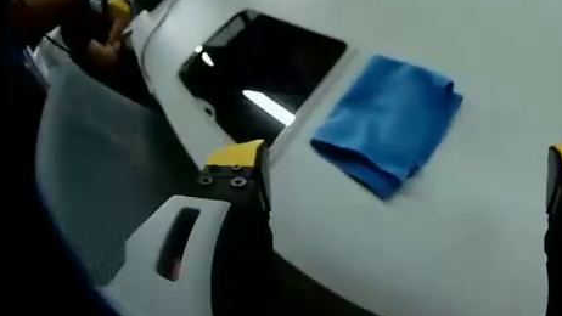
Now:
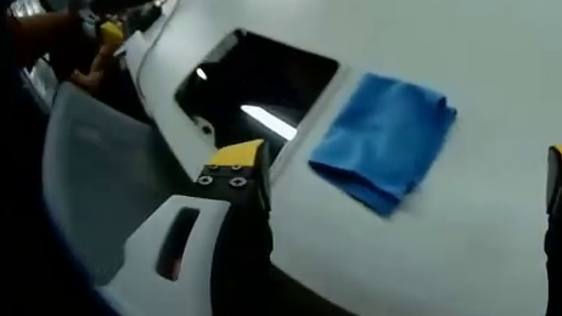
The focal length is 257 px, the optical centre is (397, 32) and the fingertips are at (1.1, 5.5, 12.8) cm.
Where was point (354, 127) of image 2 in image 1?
[360, 107]
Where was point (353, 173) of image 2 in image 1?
[356, 152]
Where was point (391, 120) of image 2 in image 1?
[398, 102]
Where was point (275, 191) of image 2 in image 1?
[274, 174]
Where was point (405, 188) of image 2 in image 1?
[408, 171]
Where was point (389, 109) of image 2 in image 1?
[397, 91]
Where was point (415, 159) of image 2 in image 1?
[421, 142]
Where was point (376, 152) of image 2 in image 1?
[380, 133]
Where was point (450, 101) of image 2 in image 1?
[457, 87]
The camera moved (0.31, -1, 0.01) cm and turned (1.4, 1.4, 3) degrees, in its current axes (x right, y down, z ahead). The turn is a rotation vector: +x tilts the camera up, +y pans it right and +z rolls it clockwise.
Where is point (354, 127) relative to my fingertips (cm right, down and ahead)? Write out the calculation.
Same point in image 1: (360, 107)
Lens distortion: too large to triangulate
Depth ≈ 20.3 cm
Right of the camera ≈ -3.6 cm
Down from the camera ≈ 7.9 cm
Offset = (right, down, depth) - fingertips = (-3.6, 7.9, 20.3) - (1.1, 5.5, 12.8) = (-4.7, 2.4, 7.5) cm
Between the fingers? no
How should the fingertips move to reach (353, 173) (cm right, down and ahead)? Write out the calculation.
Same point in image 1: (356, 152)
Lens distortion: too large to triangulate
Depth ≈ 16.5 cm
Right of the camera ≈ -3.2 cm
Down from the camera ≈ 10.2 cm
Offset = (right, down, depth) - fingertips = (-3.2, 10.2, 16.5) - (1.1, 5.5, 12.8) = (-4.3, 4.7, 3.7) cm
Between the fingers? no
